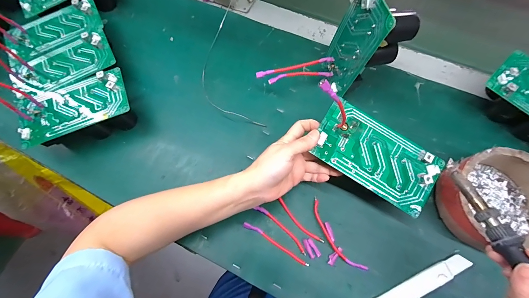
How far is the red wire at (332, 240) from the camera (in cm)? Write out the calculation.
Opposite edges: (314, 199), (366, 270)
True span ~ 11.8 cm
Span in pixels = sqrt((366 - 314)**2 + (270 - 199)**2) = 88 px
Focal length ~ 250 px
Distance = focal length * true span / span in pixels = 250 * 11.8 / 88 = 33.5 cm
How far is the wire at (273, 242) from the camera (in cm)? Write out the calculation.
Opposite edges: (243, 222), (308, 265)
True span ~ 10.3 cm
Span in pixels = sqrt((308 - 243)**2 + (265 - 222)**2) = 78 px
Distance = focal length * true span / span in pixels = 250 * 10.3 / 78 = 33.0 cm
